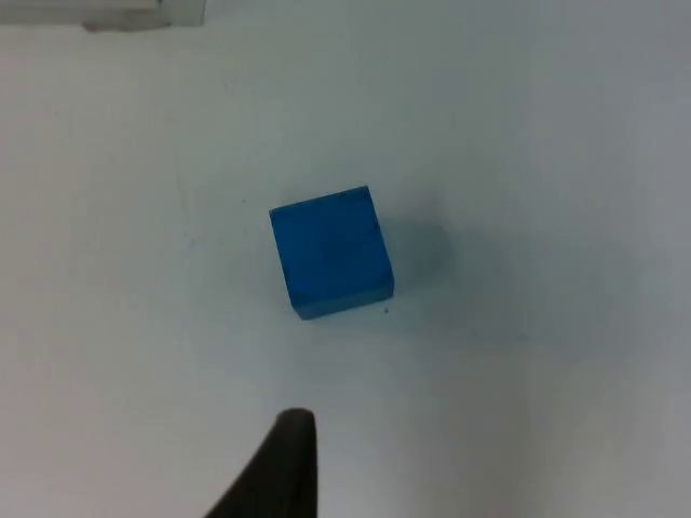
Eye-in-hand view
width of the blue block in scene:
48 millimetres.
